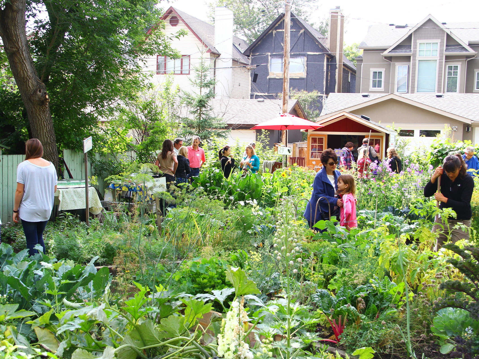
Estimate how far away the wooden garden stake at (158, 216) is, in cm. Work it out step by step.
Edges: (157, 196), (160, 235)
Physical size ≈ 40.5 cm
Apparent size = sqrt((160 - 157)^2 + (235 - 196)^2) = 39 px
Focal length ≈ 410 px
Distance from the camera = focal length * physical size / apparent size = 410 * 40.5 / 39 = 425.8 cm
